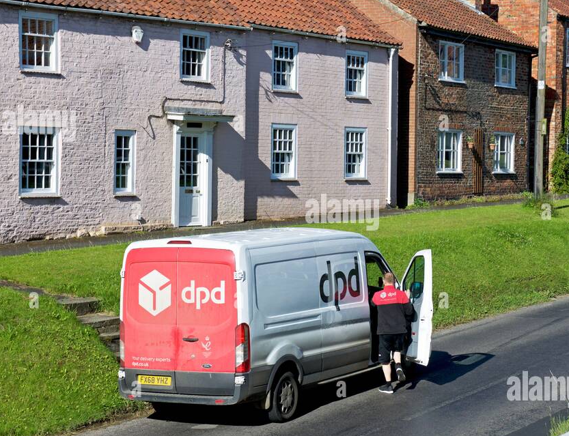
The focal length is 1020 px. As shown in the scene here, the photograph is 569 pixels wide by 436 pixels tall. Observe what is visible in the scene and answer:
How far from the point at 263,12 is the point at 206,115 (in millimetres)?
4970

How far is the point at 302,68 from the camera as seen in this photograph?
110 feet

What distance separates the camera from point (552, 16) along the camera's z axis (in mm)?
43159

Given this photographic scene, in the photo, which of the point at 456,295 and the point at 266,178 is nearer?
the point at 456,295

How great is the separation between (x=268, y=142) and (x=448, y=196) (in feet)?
31.0

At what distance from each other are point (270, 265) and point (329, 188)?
21.3m

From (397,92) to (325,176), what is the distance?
4838 millimetres

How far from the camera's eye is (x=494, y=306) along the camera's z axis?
73.3 ft

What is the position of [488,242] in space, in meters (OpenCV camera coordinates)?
(5.30, 0.64, 26.16)

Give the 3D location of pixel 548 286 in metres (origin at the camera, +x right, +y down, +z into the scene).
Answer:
(6.48, 1.69, 24.68)

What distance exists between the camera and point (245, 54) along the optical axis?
102 ft

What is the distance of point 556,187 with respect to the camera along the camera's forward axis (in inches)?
1702

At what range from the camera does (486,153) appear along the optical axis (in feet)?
133

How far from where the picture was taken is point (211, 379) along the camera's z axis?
42.3ft

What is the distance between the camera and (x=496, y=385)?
1483cm

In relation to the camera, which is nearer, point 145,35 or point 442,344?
point 442,344

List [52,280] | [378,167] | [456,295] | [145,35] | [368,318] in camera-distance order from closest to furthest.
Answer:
[368,318] < [52,280] < [456,295] < [145,35] < [378,167]

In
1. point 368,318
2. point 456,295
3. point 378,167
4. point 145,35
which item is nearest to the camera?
point 368,318

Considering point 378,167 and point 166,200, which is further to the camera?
point 378,167

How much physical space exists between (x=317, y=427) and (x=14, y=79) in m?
15.9

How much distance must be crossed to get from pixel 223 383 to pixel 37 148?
15169 millimetres

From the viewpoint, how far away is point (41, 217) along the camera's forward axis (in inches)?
1038

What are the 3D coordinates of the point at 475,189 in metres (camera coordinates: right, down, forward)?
(7.55, -1.14, 40.02)
